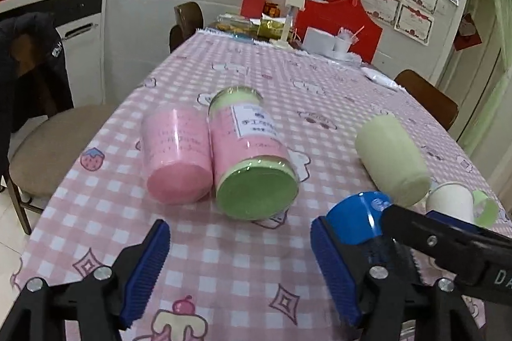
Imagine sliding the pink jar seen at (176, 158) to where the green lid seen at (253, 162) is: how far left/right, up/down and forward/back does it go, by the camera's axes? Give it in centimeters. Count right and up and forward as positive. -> (+5.7, -0.3, -0.4)
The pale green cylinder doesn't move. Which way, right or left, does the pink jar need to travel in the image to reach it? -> right
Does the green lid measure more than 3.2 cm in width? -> yes
